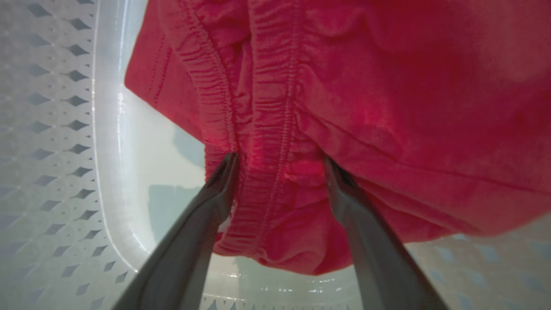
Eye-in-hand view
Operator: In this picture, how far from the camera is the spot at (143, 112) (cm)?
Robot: Looks like 11.6 centimeters.
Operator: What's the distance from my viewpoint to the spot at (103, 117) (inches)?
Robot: About 4.1 inches.
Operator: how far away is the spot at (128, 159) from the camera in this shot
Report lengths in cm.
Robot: The spot at (128, 159) sits about 11.9 centimeters away.
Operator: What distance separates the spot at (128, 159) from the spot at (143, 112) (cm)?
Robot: Close to 2.9 centimeters.
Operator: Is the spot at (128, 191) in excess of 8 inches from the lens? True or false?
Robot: False
